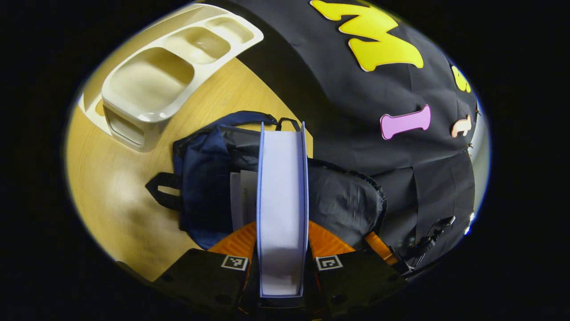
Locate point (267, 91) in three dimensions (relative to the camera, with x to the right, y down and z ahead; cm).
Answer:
(-6.2, -29.8, 45.9)

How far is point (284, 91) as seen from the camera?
47.4cm

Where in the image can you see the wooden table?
(111,195)

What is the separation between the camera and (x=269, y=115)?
410 mm

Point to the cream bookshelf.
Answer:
(152, 84)

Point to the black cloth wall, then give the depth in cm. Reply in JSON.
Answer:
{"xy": [356, 125], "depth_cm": 54.4}

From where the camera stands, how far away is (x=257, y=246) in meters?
0.090

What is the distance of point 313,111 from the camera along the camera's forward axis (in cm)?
55.5

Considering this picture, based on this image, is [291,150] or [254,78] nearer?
[291,150]

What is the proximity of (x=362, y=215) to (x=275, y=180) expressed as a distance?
185mm

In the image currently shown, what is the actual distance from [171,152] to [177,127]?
0.181 ft

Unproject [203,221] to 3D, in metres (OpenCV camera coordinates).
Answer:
(-0.157, 0.130, 0.219)

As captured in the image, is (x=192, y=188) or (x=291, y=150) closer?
(x=291, y=150)

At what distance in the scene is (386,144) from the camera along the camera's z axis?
530 millimetres

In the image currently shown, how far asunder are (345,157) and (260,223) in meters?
0.663

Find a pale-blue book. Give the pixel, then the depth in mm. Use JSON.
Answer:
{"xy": [282, 209], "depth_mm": 102}

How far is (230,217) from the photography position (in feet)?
0.804

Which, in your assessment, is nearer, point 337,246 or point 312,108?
point 337,246

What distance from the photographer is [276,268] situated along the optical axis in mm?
86

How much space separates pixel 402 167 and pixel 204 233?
863 mm

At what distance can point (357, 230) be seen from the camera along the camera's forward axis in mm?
192

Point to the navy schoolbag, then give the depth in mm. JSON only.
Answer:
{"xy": [201, 178], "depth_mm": 223}
